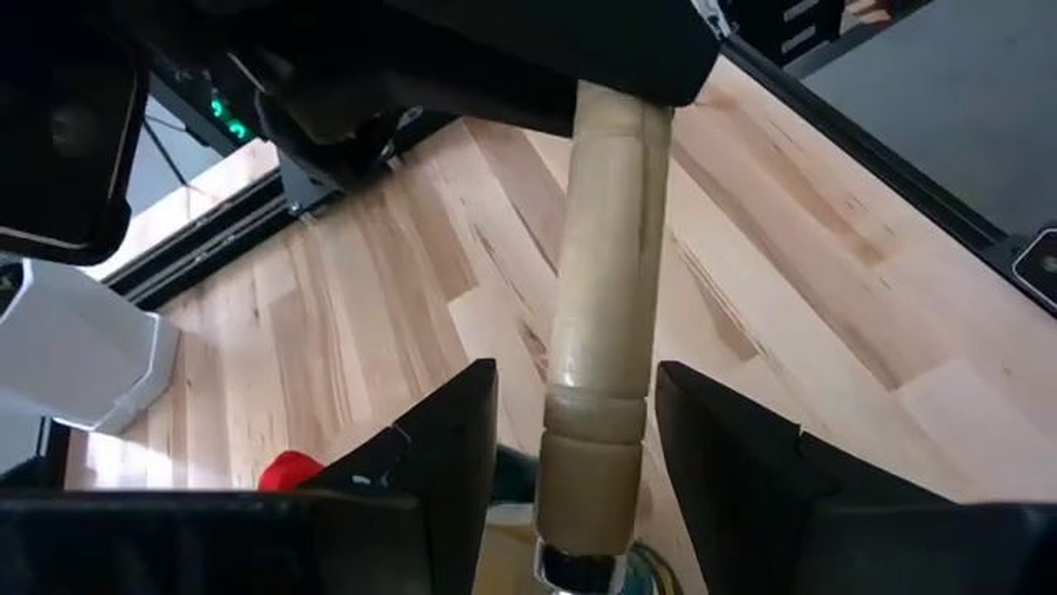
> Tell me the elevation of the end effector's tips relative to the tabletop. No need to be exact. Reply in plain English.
I'd estimate 9 inches.
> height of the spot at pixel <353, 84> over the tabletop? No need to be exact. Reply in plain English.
Its height is 11 inches.
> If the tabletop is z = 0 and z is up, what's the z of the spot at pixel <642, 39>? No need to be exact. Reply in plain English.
Its height is 11 inches.
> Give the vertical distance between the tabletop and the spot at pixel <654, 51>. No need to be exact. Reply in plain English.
It's 11 inches up.
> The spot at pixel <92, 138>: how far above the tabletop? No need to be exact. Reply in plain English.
It's 12 inches up.
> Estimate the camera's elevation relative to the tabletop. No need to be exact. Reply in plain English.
The camera is at 13 inches.
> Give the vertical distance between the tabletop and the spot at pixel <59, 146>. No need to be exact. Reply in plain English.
It's 12 inches up.
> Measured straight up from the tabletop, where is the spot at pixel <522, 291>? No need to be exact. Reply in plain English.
It's 0 inches up.
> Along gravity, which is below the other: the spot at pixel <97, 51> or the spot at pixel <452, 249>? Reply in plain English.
The spot at pixel <452, 249> is lower.
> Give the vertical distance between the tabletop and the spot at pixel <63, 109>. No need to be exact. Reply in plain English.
Its height is 12 inches.
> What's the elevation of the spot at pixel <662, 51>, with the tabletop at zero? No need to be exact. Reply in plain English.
Its height is 11 inches.
